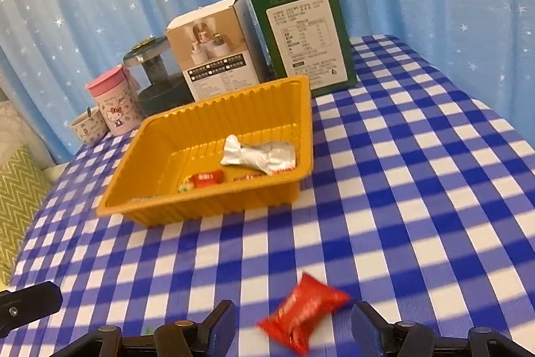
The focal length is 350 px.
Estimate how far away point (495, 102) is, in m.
0.786
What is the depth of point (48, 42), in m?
0.846
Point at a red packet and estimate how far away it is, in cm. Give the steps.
Pixel: (302, 315)
Edge pixels: (278, 344), (326, 284)
Size in pixels = √((326 − 278)² + (344 − 284)²) = 77 px
Real size ≈ 6.1 cm
Distance from the camera = focal length × real size ÷ size in pixels = 350 × 6.1 ÷ 77 = 27.7 cm
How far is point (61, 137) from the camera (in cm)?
116.5
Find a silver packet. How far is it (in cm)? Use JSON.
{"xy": [260, 152], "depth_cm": 42.1}
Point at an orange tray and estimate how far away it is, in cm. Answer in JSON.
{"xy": [281, 89], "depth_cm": 45.6}
